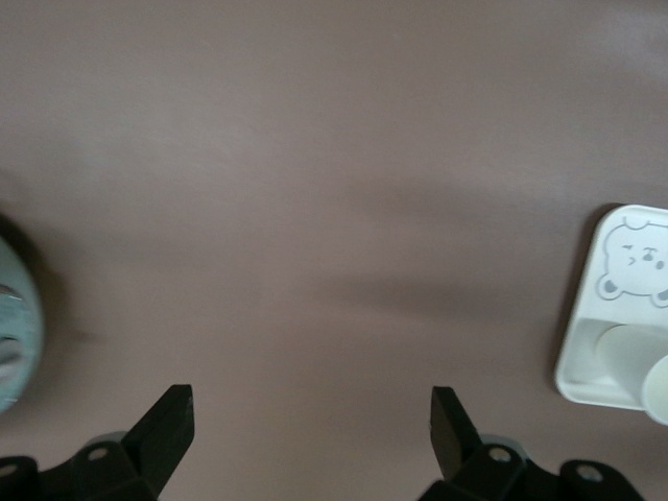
How big is the sideways gap from the hand to the white cup, and which way?

297 millimetres to the right, approximately.

How far ahead of your fingertips is the white cup, counting only the way the gripper faces?

223 millimetres.

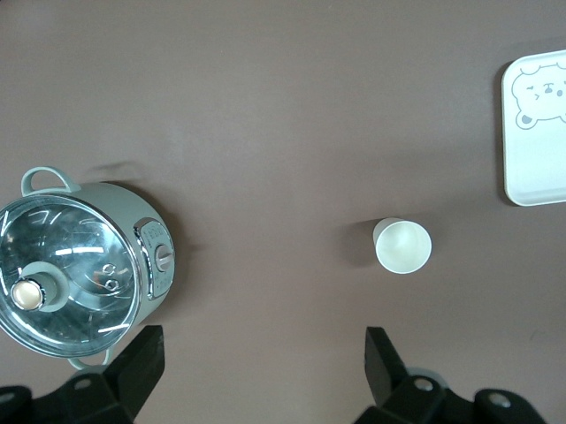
How big is the sideways gap from the hand to the white cup, and which way?

174 millimetres to the right, approximately.

How far ahead of your fingertips is the white cup, counting only the way the gripper faces?

323 millimetres.

